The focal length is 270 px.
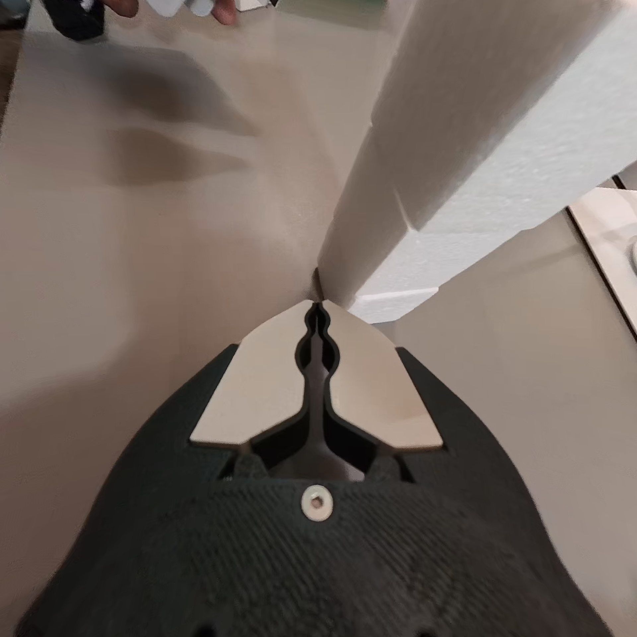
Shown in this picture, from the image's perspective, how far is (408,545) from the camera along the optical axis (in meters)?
0.045

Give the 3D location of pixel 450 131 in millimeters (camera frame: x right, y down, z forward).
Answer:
(31, -44, 63)

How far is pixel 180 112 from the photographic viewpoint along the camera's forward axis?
201mm

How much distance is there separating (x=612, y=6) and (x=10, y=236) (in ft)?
0.767

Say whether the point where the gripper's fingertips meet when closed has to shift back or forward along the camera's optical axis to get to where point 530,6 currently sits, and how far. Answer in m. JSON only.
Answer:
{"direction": "back", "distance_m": 0.102}

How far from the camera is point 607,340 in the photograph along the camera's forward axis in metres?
0.230

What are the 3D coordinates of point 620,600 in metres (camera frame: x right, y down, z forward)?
(0.178, 0.166, 0.157)

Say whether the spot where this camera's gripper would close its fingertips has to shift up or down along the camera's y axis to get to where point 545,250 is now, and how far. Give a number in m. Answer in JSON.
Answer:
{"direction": "up", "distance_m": 0.056}

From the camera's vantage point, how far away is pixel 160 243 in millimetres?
164

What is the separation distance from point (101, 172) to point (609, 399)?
39.8 centimetres

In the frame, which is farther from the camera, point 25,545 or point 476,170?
point 25,545

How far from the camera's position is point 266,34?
0.846 ft

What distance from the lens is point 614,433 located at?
19.8 centimetres

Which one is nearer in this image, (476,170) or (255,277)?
(476,170)

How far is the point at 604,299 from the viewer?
247mm

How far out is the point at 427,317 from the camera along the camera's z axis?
193 mm

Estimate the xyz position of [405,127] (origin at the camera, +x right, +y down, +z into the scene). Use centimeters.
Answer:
(2.5, -5.5, 7.7)

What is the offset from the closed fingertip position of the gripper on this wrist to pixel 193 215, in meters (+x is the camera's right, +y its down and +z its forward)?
(-0.082, -0.060, 0.030)

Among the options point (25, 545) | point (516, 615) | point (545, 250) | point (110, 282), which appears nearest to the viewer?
point (516, 615)

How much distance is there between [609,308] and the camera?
0.244 meters

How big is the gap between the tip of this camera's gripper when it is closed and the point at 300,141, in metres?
0.160

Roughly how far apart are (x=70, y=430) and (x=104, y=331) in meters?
0.048

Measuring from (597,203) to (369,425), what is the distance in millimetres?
398

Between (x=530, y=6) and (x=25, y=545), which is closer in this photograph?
(x=530, y=6)

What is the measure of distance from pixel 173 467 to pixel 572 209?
15.53 inches

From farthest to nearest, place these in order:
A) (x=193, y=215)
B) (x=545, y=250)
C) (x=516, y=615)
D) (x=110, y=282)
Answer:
(x=545, y=250), (x=193, y=215), (x=110, y=282), (x=516, y=615)

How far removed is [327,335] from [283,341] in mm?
17
